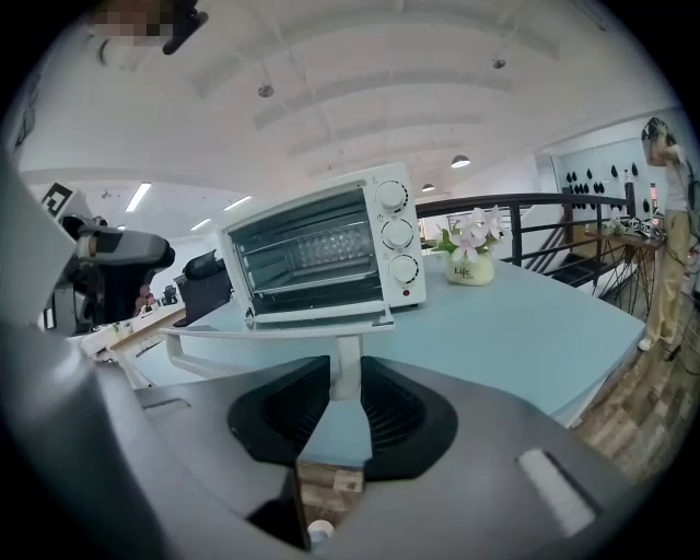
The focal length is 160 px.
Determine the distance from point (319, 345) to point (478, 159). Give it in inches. ~233.8 inches
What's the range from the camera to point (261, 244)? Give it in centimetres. ~42.1 centimetres
